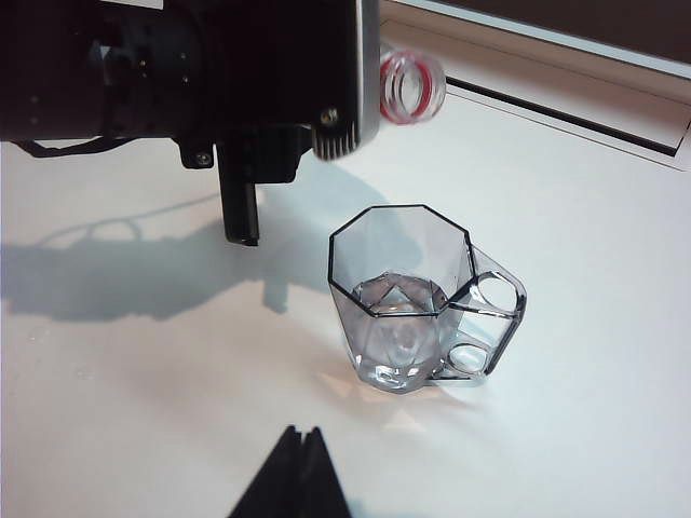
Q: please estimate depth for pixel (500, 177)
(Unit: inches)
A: It's 18 inches away.
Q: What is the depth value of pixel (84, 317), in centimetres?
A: 37 centimetres.
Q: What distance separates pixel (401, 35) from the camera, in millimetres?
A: It's about 624 millimetres away.
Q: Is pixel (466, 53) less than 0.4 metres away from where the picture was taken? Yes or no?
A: no
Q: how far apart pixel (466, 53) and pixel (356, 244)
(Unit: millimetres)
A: I'd say 402 millimetres.
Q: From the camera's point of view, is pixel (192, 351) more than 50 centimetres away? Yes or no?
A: no
